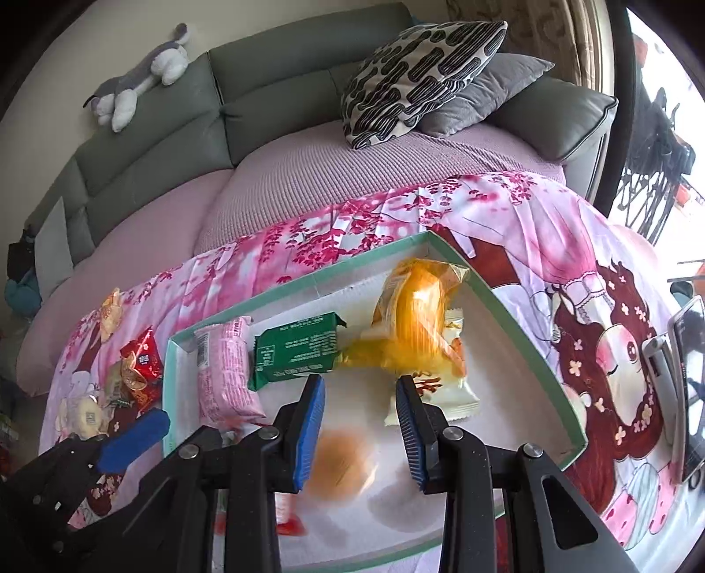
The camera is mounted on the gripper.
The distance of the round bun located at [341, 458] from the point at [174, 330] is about 252 millimetres.
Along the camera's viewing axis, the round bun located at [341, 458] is 166 millimetres out.
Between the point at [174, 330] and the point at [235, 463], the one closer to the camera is the point at [235, 463].
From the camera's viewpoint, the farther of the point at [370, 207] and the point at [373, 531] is the point at [370, 207].
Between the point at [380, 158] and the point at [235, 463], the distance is 478 millimetres.
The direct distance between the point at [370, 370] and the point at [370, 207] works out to 225 millimetres.
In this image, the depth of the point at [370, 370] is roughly 204 millimetres.
